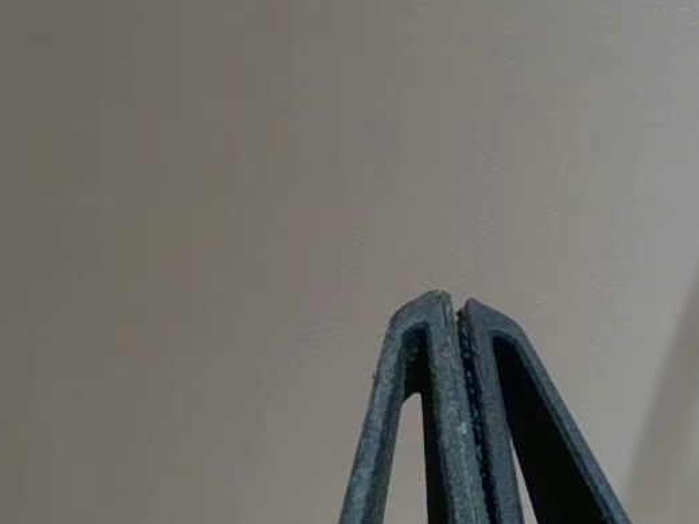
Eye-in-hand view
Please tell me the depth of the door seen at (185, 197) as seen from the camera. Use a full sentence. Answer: Seen from the camera, the door seen at (185, 197) lies at a depth of 47 centimeters.
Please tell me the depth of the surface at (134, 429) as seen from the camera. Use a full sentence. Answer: Seen from the camera, the surface at (134, 429) lies at a depth of 57 centimeters.
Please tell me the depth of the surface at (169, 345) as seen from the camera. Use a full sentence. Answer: Seen from the camera, the surface at (169, 345) lies at a depth of 53 centimeters.
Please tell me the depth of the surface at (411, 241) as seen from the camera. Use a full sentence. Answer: Seen from the camera, the surface at (411, 241) lies at a depth of 49 centimeters.
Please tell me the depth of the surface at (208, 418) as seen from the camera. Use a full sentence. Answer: Seen from the camera, the surface at (208, 418) lies at a depth of 56 centimeters.
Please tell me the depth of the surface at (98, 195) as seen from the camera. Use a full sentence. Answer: Seen from the camera, the surface at (98, 195) lies at a depth of 47 centimeters.
